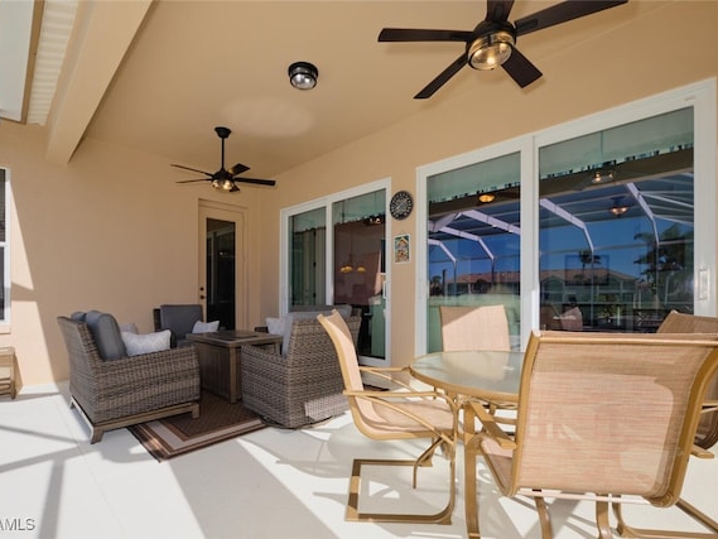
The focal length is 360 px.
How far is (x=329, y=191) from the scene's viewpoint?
5238 mm

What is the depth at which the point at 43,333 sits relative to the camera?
13.7 feet

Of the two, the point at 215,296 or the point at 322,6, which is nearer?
the point at 322,6

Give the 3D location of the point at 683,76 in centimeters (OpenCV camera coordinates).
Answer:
(226, -135, 254)

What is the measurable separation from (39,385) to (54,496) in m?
3.01

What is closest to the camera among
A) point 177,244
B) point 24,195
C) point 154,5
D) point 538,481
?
point 538,481

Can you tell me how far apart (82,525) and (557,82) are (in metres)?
4.41

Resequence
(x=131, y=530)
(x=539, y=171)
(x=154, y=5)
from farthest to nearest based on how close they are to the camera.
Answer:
(x=539, y=171) → (x=154, y=5) → (x=131, y=530)

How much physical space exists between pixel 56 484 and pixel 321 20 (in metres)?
3.49

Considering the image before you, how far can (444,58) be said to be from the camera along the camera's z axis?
3114 mm

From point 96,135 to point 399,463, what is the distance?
17.0ft

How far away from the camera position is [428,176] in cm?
407

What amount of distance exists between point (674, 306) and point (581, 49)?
2.15 meters

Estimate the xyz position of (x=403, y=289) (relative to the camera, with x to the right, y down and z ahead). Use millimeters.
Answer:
(518, 239, 4224)

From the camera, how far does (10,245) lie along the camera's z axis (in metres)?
4.02

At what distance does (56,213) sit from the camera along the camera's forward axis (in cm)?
434

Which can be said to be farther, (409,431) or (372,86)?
(372,86)

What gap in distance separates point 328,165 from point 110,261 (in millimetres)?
3283

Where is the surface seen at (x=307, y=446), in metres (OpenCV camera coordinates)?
(-0.38, 1.29, 2.59)

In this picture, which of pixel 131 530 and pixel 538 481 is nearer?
pixel 538 481

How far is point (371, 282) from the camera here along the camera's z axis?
15.7 feet

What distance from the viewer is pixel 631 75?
2755mm

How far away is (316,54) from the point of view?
304 centimetres
